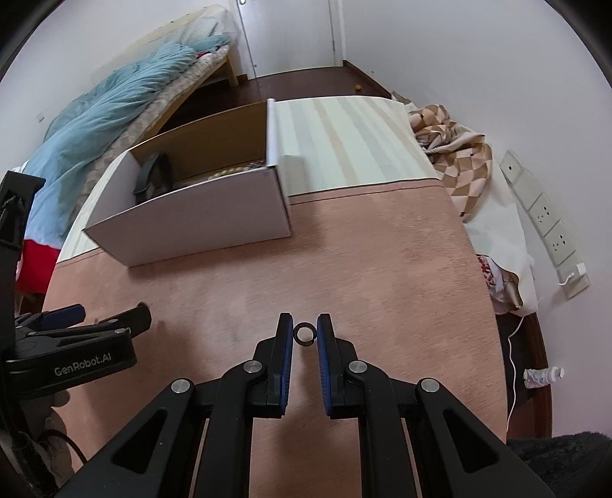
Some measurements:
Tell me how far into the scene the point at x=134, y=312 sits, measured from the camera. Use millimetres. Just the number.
131
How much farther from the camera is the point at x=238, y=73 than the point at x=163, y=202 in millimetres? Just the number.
1557
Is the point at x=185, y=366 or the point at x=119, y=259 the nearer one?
point at x=185, y=366
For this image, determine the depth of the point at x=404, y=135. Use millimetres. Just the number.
249
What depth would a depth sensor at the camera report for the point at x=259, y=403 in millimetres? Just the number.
62
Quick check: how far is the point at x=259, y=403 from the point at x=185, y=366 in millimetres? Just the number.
112
